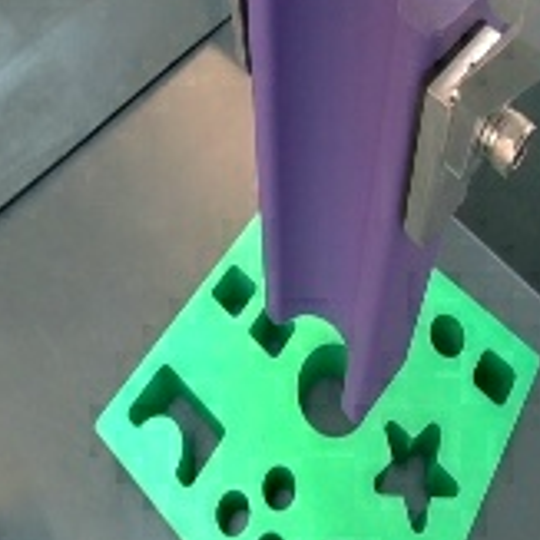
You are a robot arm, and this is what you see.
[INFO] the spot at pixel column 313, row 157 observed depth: 0.166 m
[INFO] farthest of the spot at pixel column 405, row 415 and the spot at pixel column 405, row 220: The spot at pixel column 405, row 415
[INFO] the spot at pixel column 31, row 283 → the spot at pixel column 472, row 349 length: 0.375 m
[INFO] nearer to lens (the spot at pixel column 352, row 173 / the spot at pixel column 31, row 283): The spot at pixel column 352, row 173
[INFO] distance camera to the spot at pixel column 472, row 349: 0.375 m
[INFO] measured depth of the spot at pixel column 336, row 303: 0.211 m
